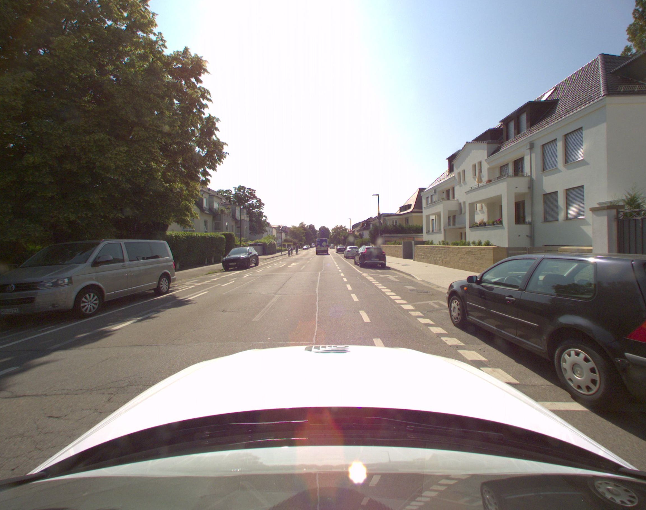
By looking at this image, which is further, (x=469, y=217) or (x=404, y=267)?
(x=469, y=217)

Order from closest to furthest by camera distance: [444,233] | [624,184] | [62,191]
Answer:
[62,191] < [624,184] < [444,233]

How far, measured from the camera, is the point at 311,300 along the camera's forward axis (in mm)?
7717

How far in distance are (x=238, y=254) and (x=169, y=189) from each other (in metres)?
7.50

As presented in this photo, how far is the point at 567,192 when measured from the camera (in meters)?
14.7

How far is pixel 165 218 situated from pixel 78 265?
10.1 meters

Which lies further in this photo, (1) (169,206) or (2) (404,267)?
(2) (404,267)

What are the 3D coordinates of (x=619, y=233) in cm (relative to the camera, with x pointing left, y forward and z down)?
(-743, 677, -53)

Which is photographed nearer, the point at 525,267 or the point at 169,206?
the point at 525,267

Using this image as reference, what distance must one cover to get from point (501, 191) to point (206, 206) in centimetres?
3318

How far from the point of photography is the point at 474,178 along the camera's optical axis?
76.9ft

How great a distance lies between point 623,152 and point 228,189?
2419 inches

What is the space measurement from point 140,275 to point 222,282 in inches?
170

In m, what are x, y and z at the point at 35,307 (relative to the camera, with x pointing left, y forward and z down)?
(6.06, 5.76, 1.08)

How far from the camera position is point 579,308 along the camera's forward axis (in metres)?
2.73

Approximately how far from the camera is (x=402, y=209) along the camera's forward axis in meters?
54.9

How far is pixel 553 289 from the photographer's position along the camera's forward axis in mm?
3067

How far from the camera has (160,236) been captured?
1726cm

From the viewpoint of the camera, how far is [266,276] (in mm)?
14310

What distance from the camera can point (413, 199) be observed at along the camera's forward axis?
5314 cm

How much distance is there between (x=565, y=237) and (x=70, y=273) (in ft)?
68.9

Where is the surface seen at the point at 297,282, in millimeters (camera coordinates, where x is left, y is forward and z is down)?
(1066, 11207, 1111)

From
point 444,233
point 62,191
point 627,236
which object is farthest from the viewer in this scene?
point 444,233
